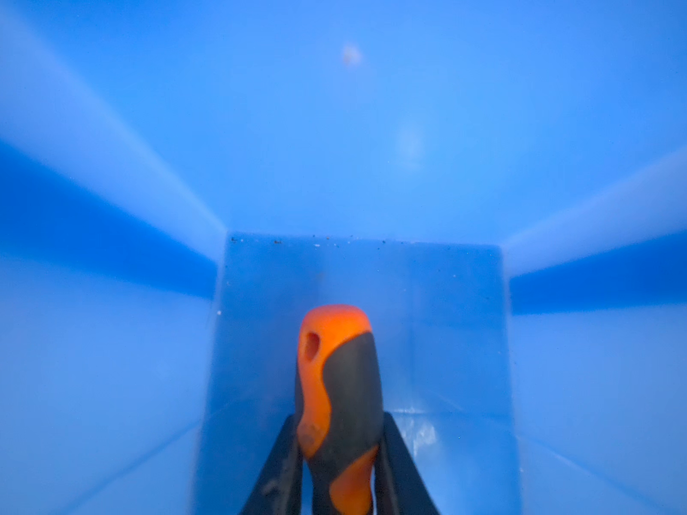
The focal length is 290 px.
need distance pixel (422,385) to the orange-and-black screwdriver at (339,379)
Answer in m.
Around 0.061 m, point to point.
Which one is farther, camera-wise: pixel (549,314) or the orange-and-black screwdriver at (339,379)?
It's pixel (549,314).
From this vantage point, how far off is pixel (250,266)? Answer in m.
Somewhere near 0.127 m.
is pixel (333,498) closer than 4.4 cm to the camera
No.
